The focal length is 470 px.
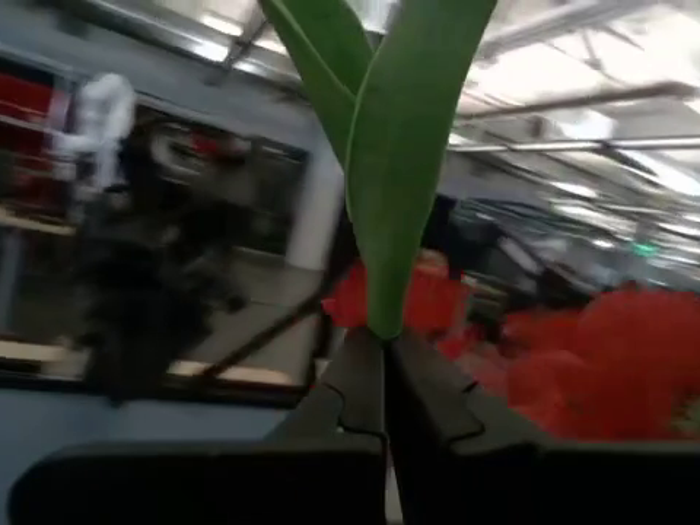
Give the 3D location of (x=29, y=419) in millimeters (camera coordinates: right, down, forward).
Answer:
(-437, 214, 634)

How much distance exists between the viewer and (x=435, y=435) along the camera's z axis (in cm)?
6.6

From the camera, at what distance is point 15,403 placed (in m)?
0.659

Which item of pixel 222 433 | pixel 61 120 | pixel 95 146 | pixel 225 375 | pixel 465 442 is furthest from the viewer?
pixel 61 120

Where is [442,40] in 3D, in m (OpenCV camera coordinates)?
(0.019, -0.045, 0.095)

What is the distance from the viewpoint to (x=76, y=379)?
73.8cm

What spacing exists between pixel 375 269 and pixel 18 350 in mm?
903

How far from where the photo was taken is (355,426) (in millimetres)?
61

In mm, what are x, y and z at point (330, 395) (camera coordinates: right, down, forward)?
(-3, 20, 71)

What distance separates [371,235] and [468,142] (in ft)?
15.988

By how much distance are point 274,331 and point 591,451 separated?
83.7 cm

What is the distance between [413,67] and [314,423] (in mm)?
72

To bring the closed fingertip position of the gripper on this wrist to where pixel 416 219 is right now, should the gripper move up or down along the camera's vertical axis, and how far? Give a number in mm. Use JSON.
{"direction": "up", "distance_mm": 29}

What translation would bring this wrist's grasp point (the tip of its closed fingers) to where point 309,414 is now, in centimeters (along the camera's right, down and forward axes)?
(-1.5, 0.1, -4.5)

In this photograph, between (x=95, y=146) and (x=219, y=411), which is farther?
(x=95, y=146)

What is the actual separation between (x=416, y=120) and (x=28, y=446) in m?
0.683

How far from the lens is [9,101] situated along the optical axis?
11.477 ft

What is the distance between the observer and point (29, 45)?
152.73 inches

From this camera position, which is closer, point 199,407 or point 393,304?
point 393,304

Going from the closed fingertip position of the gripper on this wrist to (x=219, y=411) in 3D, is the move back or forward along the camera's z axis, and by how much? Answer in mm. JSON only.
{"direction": "forward", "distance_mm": 688}

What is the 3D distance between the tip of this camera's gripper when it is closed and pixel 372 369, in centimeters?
3.0

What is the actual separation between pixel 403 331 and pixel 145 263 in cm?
35.0

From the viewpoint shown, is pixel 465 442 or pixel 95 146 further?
pixel 95 146

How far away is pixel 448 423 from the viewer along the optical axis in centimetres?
6.4

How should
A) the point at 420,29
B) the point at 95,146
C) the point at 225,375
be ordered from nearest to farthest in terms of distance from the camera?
the point at 420,29 < the point at 225,375 < the point at 95,146

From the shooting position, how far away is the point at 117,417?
69.5cm

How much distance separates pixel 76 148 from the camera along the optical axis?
2.405m
